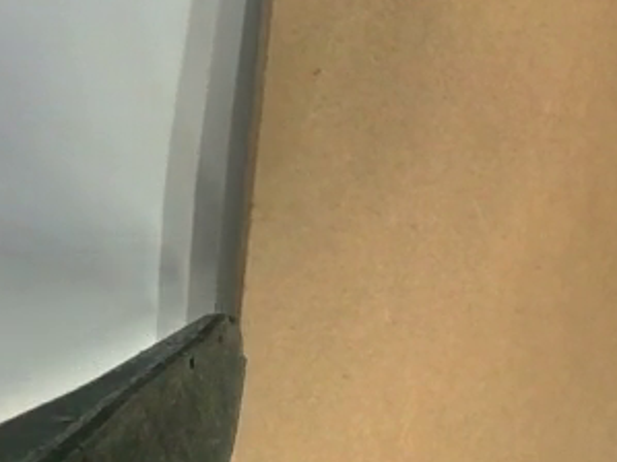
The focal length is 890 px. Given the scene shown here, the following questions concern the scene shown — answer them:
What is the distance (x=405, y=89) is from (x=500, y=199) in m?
0.047

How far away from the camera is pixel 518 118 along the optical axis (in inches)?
7.99

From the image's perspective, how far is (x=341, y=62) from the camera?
0.163 metres

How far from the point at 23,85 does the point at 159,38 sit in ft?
0.074

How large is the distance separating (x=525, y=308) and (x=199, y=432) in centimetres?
12.5

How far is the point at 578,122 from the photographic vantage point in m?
0.220

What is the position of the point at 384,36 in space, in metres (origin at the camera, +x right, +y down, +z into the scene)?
(0.015, -0.037, 0.168)

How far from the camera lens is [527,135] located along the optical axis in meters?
0.207

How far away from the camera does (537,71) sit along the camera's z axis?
202mm

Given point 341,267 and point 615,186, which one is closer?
point 341,267

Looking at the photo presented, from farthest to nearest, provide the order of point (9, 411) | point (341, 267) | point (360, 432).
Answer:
point (360, 432), point (341, 267), point (9, 411)

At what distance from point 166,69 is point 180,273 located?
38mm

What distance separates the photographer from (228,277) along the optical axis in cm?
17.1

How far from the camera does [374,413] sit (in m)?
0.202

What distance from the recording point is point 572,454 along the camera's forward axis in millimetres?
278

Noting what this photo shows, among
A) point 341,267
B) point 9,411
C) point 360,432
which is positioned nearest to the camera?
point 9,411

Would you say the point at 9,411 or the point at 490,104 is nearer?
the point at 9,411

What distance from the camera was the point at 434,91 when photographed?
0.182 m

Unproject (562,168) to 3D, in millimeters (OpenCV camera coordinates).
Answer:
(65, -16, 222)

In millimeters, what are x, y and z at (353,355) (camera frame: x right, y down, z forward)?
(10, 27, 192)

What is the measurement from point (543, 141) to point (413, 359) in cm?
6.2

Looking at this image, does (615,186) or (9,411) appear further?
(615,186)

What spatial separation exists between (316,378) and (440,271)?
3.9 centimetres
